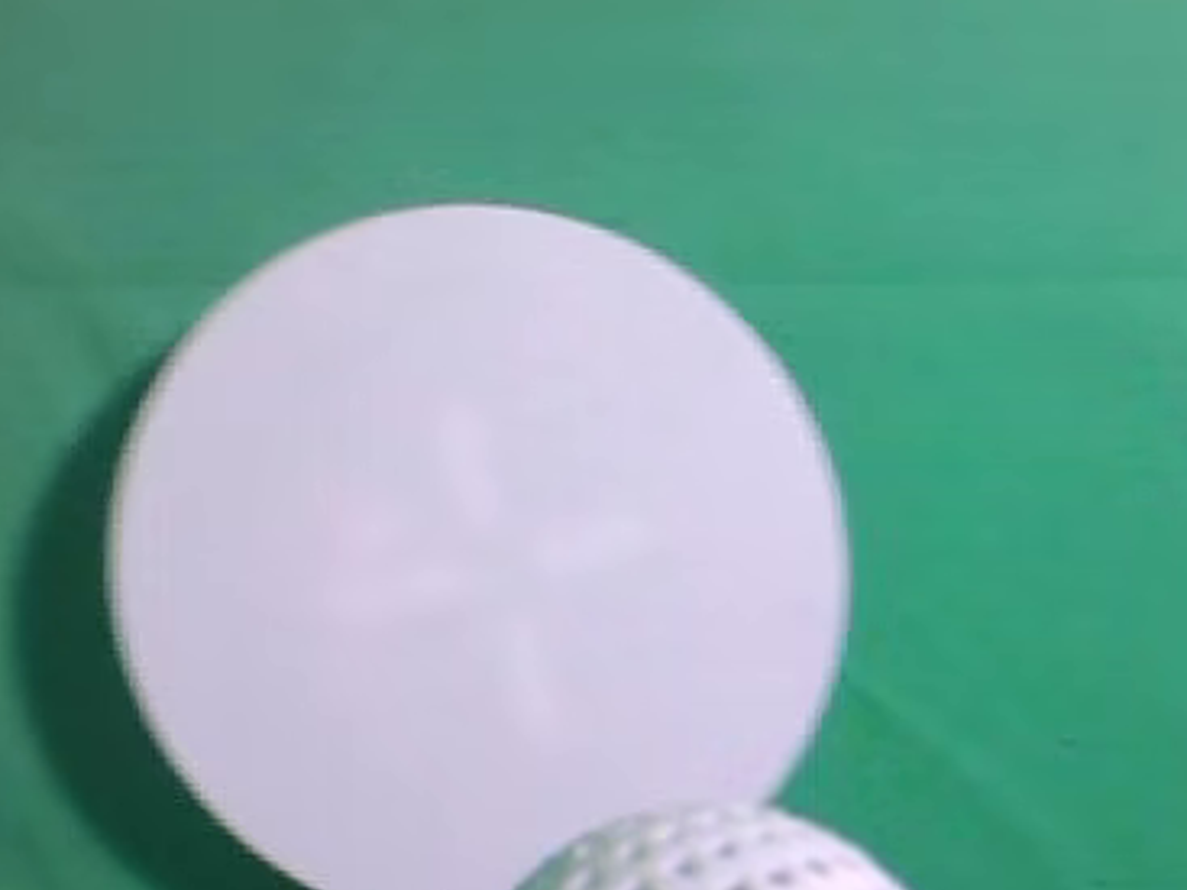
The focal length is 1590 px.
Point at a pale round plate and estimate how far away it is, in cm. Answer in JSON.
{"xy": [480, 555], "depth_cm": 26.2}
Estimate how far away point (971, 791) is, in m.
0.272
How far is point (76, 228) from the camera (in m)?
0.270
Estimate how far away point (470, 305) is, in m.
0.261
